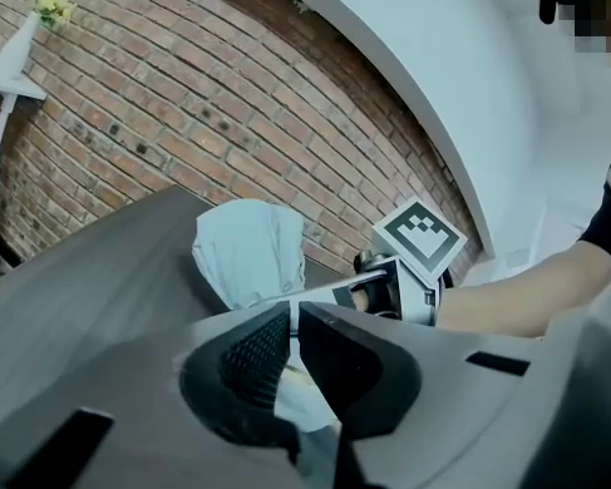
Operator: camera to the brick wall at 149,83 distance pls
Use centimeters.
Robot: 30.3
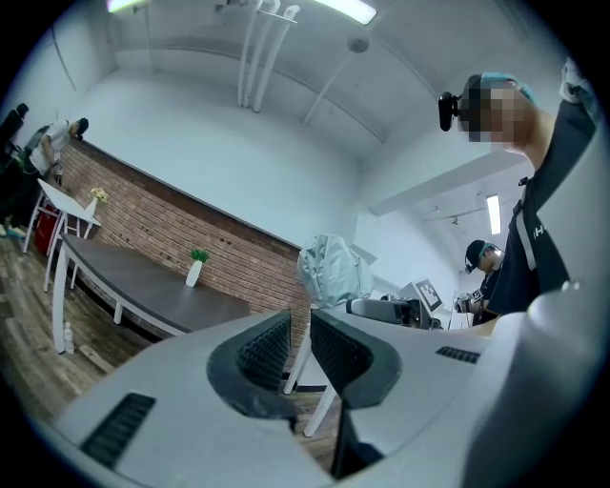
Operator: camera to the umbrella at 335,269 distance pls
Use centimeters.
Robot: 20.0
